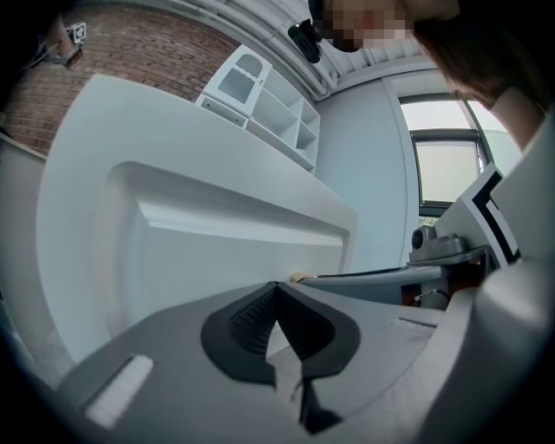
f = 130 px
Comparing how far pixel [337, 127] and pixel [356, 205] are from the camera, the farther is pixel [337, 127].
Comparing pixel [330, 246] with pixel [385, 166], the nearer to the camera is pixel [330, 246].
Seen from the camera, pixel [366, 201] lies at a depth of 103.5 cm.
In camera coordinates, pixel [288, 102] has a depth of 102.4 cm.
